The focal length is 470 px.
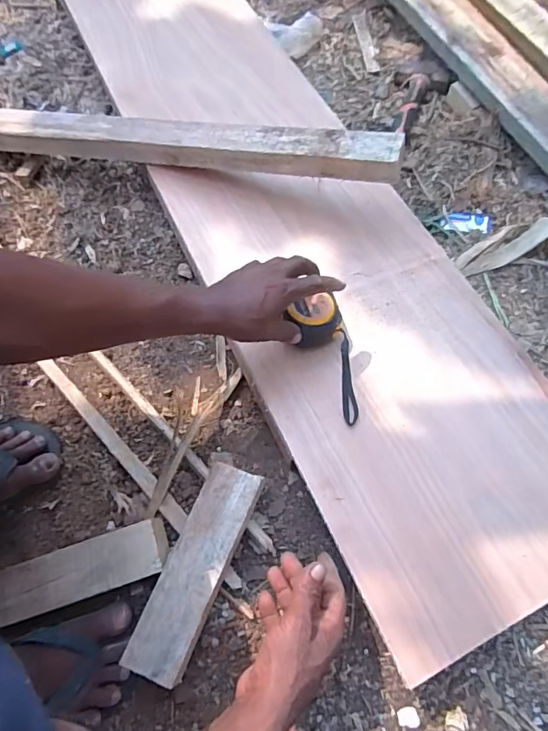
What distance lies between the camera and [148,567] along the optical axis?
0.492 m

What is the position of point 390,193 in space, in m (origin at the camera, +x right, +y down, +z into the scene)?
(0.183, -0.265, 0.732)

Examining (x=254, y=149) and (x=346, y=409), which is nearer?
(x=346, y=409)

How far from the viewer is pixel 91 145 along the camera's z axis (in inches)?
29.81

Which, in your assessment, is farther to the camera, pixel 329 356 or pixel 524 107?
pixel 524 107

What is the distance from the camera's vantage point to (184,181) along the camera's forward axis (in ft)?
2.407

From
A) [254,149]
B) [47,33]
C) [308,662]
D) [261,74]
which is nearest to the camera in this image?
[308,662]

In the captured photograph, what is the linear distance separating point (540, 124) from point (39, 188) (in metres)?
0.818

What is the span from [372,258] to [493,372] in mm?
229

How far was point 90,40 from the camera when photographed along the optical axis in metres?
0.920

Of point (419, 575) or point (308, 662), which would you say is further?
point (419, 575)

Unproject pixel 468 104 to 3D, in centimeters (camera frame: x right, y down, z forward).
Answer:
(34.2, -45.2, 81.9)

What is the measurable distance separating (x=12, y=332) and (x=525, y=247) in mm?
667

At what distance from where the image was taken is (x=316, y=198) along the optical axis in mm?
714

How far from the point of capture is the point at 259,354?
0.594m

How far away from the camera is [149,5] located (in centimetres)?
98.1

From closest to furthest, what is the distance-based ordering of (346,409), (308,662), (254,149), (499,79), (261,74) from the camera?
(308,662) < (346,409) < (254,149) < (499,79) < (261,74)

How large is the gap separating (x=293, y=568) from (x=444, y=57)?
0.879 m

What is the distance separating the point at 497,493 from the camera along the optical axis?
0.509 meters

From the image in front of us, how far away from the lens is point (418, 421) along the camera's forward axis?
0.554 metres

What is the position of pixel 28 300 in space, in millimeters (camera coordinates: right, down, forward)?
(-170, -44, 336)

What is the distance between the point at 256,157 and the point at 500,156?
1.369ft

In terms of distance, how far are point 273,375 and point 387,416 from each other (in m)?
0.147
